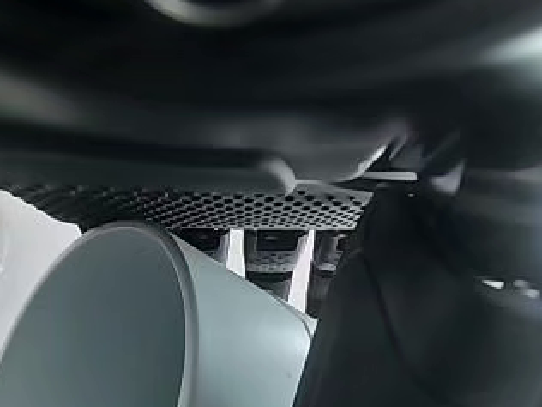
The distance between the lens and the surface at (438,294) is 6 cm.
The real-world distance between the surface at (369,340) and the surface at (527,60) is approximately 3 cm.
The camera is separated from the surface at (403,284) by 6 cm.
